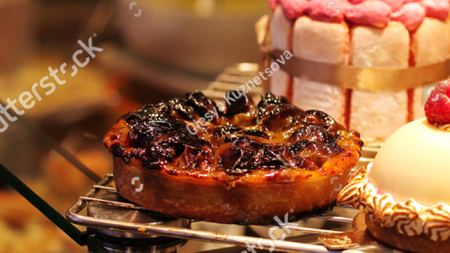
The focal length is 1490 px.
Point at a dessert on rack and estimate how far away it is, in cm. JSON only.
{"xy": [230, 158], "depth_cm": 63.4}
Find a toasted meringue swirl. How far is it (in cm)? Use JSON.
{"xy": [438, 213], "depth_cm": 61.0}
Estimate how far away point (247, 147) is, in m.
0.643
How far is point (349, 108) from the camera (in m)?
0.741
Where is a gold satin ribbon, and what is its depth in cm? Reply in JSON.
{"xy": [362, 73], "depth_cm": 73.2}
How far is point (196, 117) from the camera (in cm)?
66.6
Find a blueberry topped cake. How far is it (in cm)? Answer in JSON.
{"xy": [361, 29], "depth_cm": 72.6}
